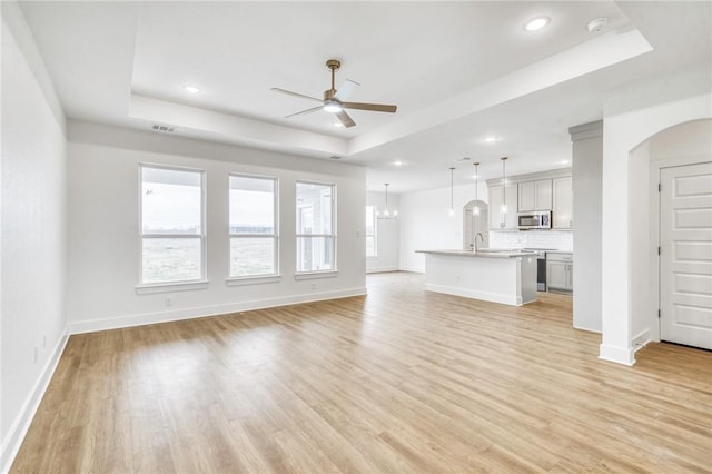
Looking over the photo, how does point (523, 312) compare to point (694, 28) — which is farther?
point (523, 312)

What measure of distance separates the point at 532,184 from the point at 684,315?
490cm

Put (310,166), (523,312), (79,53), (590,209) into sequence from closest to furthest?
(79,53) < (590,209) < (523,312) < (310,166)

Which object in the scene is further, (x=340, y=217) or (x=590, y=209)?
(x=340, y=217)

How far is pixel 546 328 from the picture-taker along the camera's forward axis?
15.1 feet

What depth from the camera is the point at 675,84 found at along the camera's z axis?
305 cm

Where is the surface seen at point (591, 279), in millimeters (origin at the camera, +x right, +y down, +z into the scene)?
(3107, 566, 4434)

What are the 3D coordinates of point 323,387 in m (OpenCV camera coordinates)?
(-0.28, 1.28, 2.85)

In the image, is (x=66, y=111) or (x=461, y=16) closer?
(x=461, y=16)

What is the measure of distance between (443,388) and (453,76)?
3.26m

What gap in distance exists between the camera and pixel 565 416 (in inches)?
93.0

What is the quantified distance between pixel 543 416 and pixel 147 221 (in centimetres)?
538

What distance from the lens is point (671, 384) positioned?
9.39 feet

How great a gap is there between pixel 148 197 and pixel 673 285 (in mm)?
6983

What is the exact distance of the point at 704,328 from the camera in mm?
3689

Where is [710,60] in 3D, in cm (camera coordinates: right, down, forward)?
(301, -150, 286)

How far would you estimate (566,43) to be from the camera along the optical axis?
3.16m

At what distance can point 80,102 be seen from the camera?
3875 mm

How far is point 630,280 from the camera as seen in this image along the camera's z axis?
3377mm

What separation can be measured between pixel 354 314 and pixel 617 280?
351 centimetres

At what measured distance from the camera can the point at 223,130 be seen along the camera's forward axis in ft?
16.6

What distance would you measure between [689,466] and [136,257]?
19.5ft

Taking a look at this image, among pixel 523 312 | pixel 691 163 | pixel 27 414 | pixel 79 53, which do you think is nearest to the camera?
pixel 27 414
